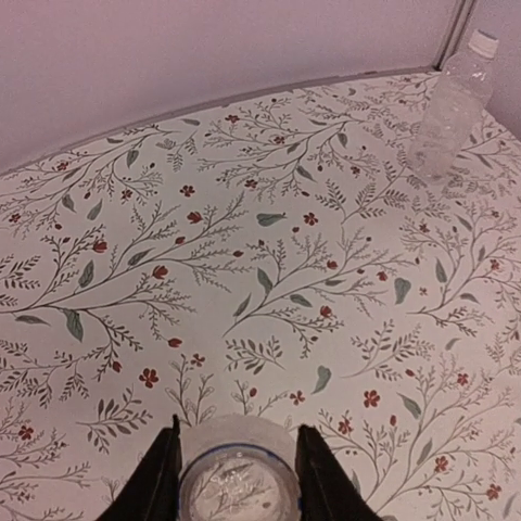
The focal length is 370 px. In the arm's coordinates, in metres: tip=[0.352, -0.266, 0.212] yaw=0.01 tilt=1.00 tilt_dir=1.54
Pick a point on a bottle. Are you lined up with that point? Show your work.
Bottle: pixel (462, 91)
Going straight down, the gripper lands at: (223, 456)
Offset right in the image ≈ 0.256 m
Offset up in the image ≈ 0.326 m
Image right, in the arm's axes = (cos(yaw), sin(yaw)) = (cos(0.01), sin(0.01)) = (1.000, 0.010)
Image up, in the arm's axes = (-sin(yaw), cos(yaw)) = (-0.010, 1.000)
Move = offset right × image right + offset up × image up = 0.256 × (1.000, 0.010) + 0.326 × (-0.010, 1.000) = (0.253, 0.329) m
New position = tip + move = (0.352, -0.266) + (0.253, 0.329) = (0.605, 0.063) m
Length of the move = √(0.253² + 0.329²) = 0.415 m
Lined up (within 0.02 m)? 0.415 ≥ 0.02, so no
